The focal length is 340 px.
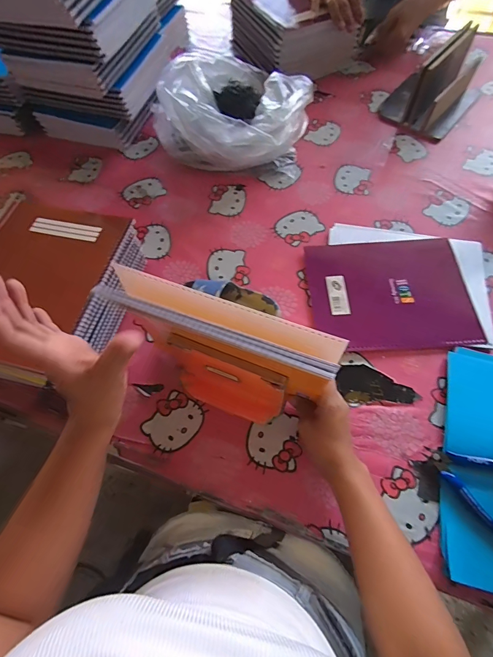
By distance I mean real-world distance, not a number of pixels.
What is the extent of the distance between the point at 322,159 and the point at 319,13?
1.052ft

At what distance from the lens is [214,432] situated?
1.556 feet

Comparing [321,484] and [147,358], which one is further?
[147,358]

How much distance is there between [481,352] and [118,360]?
1.655 ft

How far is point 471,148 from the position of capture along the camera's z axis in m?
0.689

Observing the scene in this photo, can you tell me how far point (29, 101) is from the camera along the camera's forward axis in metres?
0.724

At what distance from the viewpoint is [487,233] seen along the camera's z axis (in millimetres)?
597

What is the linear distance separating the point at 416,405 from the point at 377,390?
0.054m

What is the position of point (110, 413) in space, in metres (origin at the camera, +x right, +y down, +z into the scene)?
(-0.120, 0.076, 0.303)

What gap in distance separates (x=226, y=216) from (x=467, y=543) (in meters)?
0.605

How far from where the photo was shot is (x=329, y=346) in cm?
31.4

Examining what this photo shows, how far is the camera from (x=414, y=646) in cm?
28.4

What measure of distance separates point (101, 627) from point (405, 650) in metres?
0.253

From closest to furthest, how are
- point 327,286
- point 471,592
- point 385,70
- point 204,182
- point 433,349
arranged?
point 471,592, point 433,349, point 327,286, point 204,182, point 385,70

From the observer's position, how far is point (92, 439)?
0.305 m

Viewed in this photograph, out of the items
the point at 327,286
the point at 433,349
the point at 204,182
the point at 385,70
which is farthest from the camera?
the point at 385,70

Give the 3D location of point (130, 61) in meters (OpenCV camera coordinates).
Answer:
(-0.234, -0.541, 0.695)

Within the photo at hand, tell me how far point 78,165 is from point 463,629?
1.603 metres

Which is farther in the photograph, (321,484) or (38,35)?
(38,35)

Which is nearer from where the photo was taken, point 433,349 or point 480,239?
point 433,349

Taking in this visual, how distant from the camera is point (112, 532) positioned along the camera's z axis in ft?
1.480

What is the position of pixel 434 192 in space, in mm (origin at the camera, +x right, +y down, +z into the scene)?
(352, -256, 643)

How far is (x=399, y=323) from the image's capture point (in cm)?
52.6
